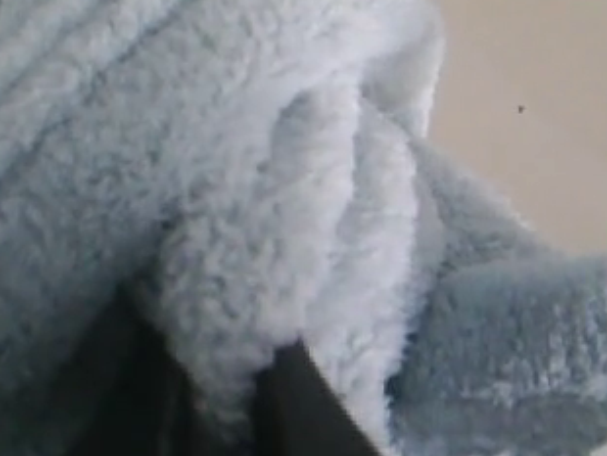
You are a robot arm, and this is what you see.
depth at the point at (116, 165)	4 inches.
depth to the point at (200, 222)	4 inches.
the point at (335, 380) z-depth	5 inches.
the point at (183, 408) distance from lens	4 inches.
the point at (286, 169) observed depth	4 inches.
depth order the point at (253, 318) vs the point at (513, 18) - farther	The point at (513, 18).
